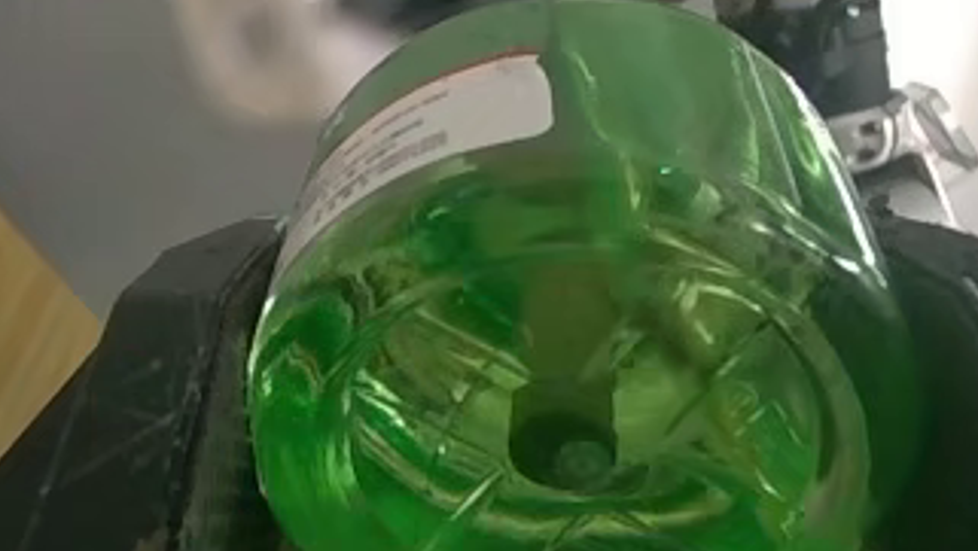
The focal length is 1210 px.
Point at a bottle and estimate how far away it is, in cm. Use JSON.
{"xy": [580, 391], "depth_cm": 7.6}
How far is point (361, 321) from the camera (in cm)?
7.5
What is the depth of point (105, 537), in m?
0.06
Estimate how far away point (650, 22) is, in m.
0.09
